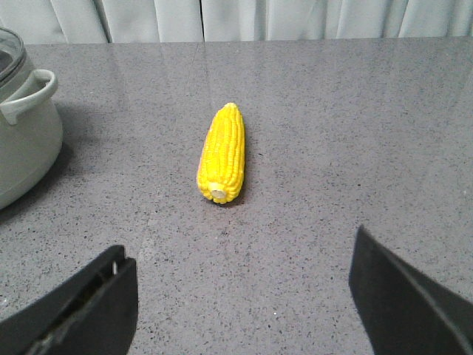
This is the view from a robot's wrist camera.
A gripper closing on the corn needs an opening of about five centimetres.
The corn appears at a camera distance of thirty-nine centimetres.
